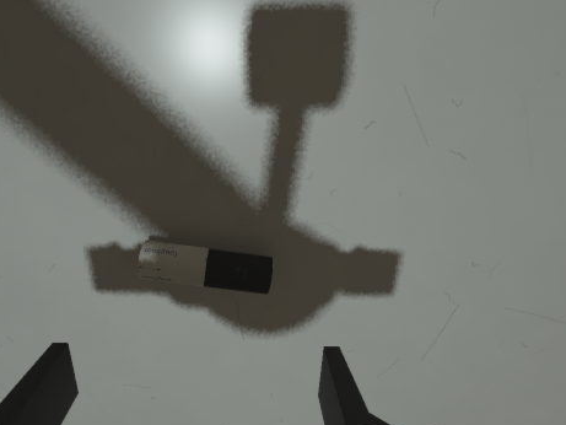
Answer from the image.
Say the depth of pixel 472,195. 21 centimetres
Say the depth of the battery located at 205,267. 19 centimetres
Say the depth of pixel 448,59. 18 centimetres
Say the depth of pixel 113,295. 21 centimetres
Say the depth of pixel 311,263. 21 centimetres
Say the depth of pixel 393,313. 23 centimetres
